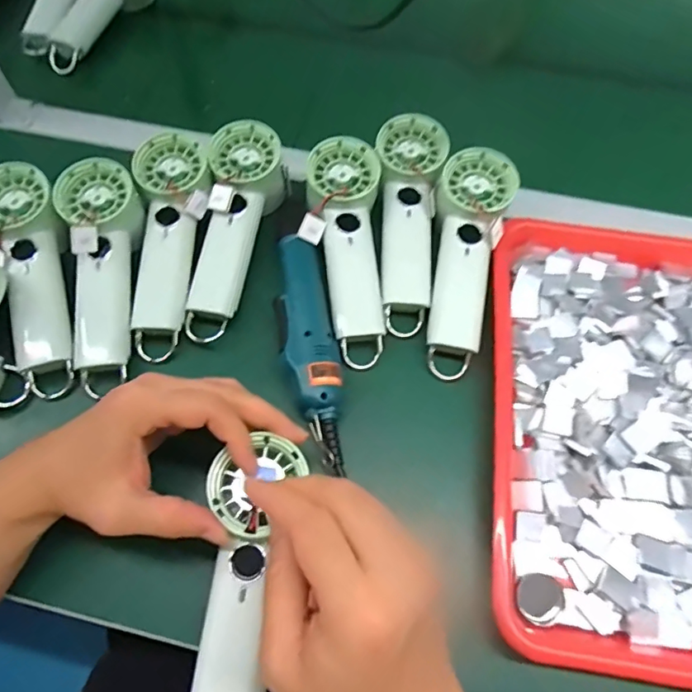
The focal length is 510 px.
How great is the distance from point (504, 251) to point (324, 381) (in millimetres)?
200

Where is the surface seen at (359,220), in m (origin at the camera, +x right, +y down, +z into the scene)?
(0.011, -0.106, 0.428)

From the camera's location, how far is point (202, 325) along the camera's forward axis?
415mm

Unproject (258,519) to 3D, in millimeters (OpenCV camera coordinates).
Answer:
(-54, 105, 315)

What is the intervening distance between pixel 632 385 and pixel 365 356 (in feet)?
0.672

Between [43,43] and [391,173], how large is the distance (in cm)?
41.2

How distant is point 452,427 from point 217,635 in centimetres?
21.6

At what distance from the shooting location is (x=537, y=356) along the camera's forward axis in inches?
16.07

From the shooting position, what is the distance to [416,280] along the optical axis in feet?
1.411

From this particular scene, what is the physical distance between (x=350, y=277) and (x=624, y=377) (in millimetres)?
225

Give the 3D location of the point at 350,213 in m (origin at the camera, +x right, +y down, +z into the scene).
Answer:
(0.004, -0.114, 0.432)

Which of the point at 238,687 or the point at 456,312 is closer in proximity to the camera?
the point at 238,687

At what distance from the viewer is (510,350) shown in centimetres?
40.9

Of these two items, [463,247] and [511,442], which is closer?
[511,442]

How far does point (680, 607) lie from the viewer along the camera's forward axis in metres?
0.349

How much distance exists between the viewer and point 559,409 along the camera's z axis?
38.7cm

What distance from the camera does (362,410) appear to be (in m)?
0.413

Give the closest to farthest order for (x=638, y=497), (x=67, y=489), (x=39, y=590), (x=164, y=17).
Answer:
(x=67, y=489)
(x=39, y=590)
(x=638, y=497)
(x=164, y=17)

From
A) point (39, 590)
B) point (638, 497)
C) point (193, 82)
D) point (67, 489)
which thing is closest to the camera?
point (67, 489)

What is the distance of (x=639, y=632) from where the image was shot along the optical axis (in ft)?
1.111

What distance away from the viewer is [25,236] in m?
0.403

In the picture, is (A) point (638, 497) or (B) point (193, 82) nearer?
(A) point (638, 497)

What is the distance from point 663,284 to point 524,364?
0.156 meters
